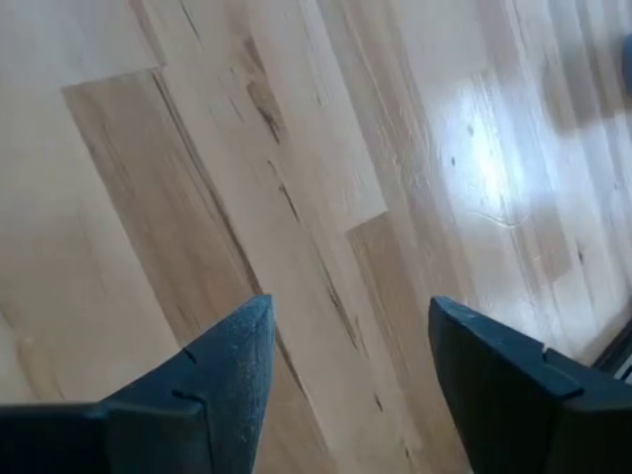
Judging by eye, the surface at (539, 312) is 32.4 centimeters from the camera.
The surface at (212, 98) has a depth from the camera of 19.6 centimeters.
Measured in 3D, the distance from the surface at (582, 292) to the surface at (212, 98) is 33.4 centimeters.
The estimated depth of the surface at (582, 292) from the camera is 35.7 centimeters.
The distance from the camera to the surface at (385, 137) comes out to 24.8 centimeters.
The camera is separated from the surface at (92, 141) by 17.0 centimeters.
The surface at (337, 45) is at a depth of 23.2 centimeters.
